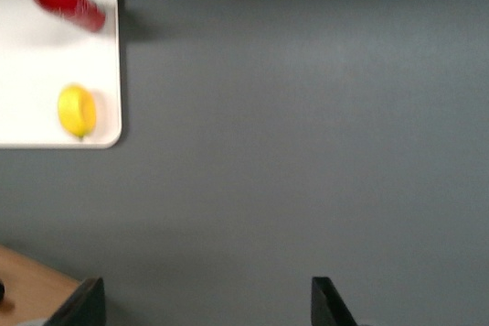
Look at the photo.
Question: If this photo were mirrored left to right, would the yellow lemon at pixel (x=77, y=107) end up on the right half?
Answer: Yes.

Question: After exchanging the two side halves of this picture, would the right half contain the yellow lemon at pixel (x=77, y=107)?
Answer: Yes.

